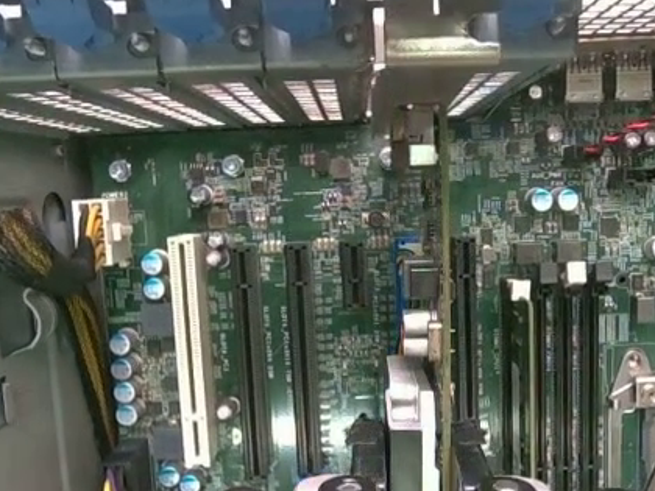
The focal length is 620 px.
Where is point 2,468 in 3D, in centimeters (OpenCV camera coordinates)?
(-9.5, 6.6, 18.7)

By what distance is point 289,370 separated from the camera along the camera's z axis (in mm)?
241

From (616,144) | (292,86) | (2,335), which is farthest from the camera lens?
(616,144)

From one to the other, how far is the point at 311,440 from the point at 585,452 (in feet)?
0.359

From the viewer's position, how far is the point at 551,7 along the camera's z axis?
10.9 cm

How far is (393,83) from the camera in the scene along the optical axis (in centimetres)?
13.7

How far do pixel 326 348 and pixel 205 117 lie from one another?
0.098 m

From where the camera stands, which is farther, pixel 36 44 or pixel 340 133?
pixel 340 133

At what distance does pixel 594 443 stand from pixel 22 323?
0.212 m

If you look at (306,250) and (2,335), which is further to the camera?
(306,250)

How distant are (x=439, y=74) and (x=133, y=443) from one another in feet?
0.612

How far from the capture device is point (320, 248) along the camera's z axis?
23.7cm

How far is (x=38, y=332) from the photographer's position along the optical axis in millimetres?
192

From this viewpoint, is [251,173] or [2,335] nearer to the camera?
[2,335]

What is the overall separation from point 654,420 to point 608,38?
0.489ft

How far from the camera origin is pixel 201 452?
233 millimetres

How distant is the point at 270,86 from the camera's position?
0.144 meters

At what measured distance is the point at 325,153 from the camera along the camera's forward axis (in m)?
0.233

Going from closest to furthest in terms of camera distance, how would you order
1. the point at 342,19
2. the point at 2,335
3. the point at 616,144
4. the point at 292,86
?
the point at 342,19 < the point at 292,86 < the point at 2,335 < the point at 616,144

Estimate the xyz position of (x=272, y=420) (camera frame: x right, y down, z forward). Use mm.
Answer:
(-21, 69, 243)

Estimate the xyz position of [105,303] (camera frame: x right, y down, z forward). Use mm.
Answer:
(-85, 22, 243)

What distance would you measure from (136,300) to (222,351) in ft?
0.125

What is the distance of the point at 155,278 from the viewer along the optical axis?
9.22 inches
